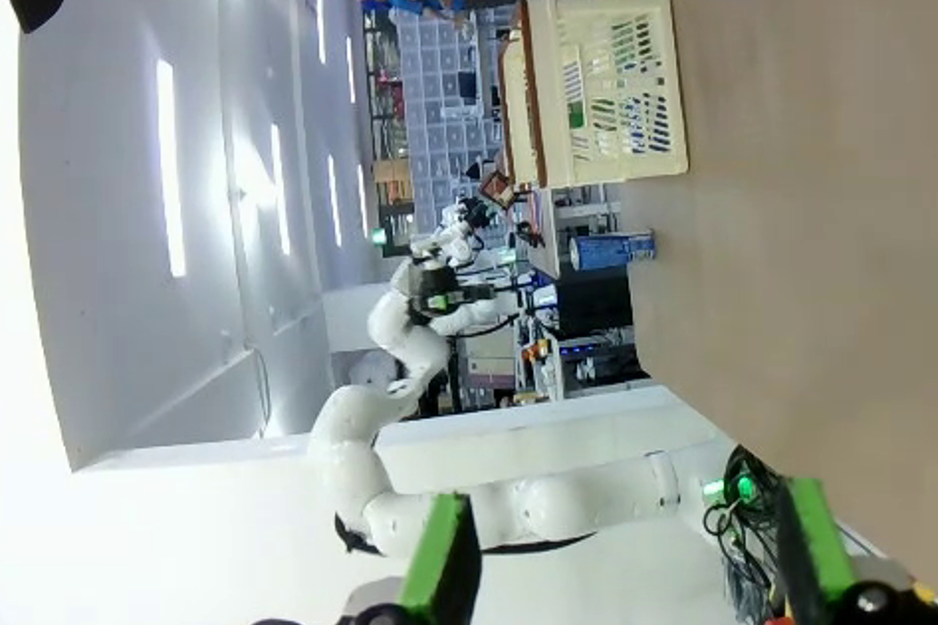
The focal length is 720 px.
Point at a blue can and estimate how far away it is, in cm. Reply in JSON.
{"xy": [601, 249], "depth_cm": 105.6}
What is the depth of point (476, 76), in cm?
564.1
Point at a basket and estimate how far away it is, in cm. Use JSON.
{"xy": [613, 96], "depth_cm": 86.0}
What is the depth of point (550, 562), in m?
1.953
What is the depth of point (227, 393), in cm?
318.2
